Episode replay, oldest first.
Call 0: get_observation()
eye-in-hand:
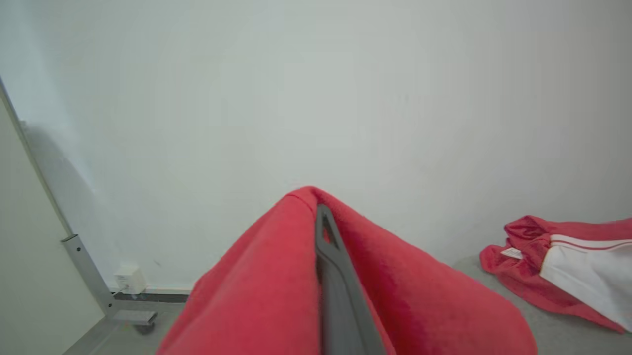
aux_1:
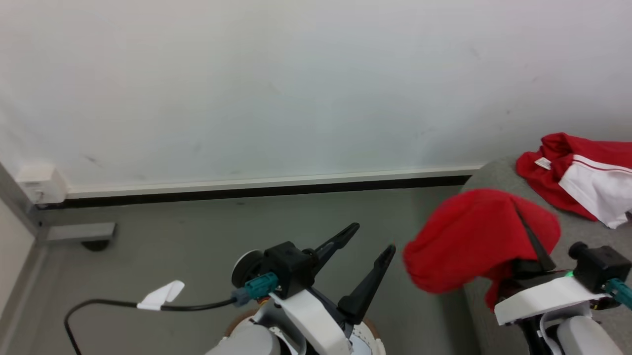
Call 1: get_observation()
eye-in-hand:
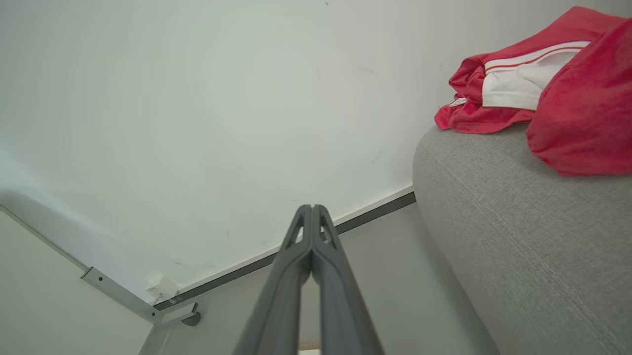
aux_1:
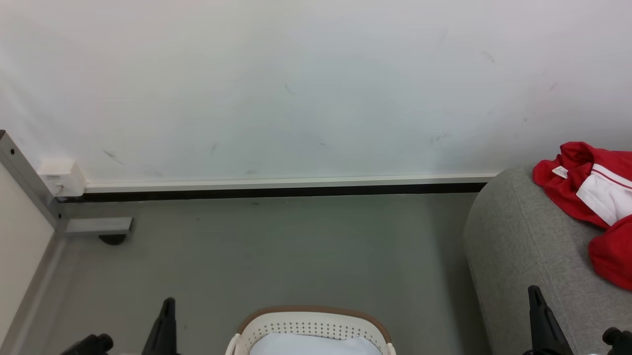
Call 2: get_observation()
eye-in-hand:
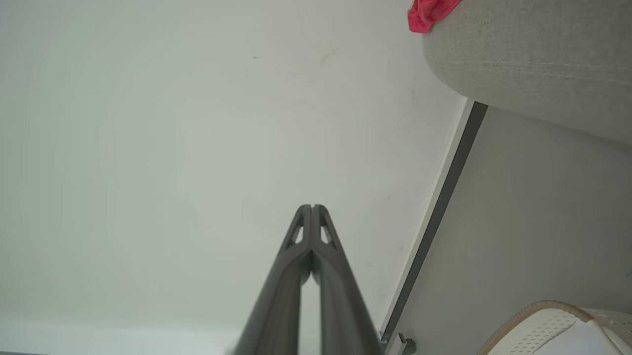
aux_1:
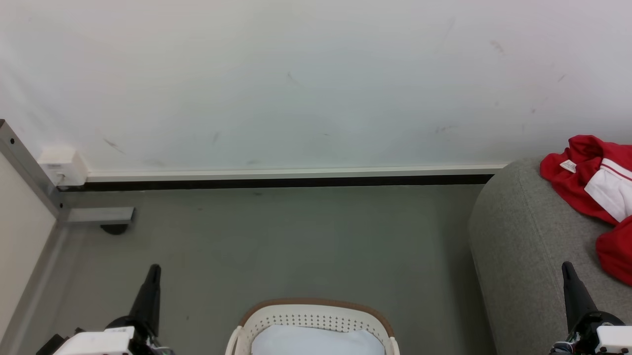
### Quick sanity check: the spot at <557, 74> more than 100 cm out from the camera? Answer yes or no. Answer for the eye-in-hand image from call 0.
No

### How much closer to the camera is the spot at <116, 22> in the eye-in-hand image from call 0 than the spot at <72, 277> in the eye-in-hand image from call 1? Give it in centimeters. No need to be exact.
13 cm

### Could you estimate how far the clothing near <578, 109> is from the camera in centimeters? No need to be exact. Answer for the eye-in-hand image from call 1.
Approx. 17 cm

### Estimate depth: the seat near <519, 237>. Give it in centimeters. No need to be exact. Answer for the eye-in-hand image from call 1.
Approx. 22 cm

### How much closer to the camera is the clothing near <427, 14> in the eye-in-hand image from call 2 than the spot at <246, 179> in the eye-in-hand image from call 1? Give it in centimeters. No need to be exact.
46 cm

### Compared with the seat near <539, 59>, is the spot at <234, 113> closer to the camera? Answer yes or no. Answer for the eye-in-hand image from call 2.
No

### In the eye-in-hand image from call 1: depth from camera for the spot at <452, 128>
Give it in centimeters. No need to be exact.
Approx. 35 cm

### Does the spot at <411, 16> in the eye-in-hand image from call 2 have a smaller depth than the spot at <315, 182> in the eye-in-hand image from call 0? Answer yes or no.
Yes

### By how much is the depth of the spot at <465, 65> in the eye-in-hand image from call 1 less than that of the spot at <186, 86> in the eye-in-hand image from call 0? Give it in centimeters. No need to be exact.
26 cm

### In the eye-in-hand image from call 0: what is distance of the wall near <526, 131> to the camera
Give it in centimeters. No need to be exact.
Approx. 50 cm

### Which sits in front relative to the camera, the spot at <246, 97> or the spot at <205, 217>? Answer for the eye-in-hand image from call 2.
The spot at <246, 97>

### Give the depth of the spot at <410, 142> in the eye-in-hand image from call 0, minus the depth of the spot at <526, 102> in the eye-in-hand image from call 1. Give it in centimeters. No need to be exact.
30 cm

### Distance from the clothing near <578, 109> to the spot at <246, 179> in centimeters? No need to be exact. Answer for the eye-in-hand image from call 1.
Approx. 69 cm

